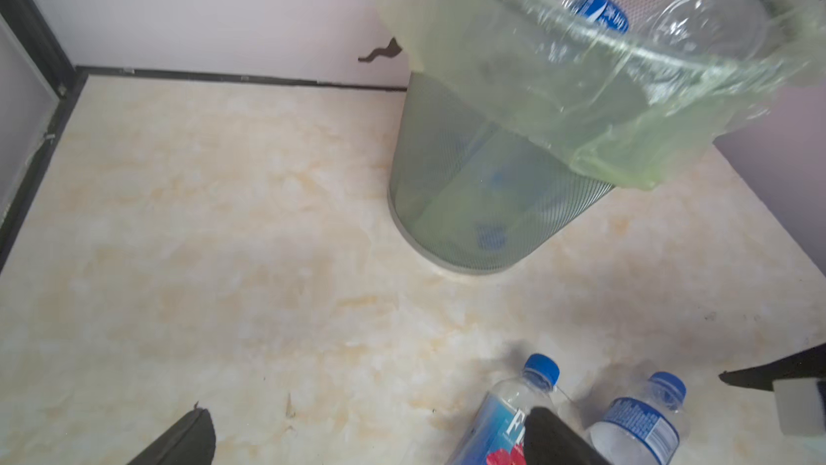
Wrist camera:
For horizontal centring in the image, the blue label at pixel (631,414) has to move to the left.
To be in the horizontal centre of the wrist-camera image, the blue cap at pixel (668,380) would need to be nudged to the left.
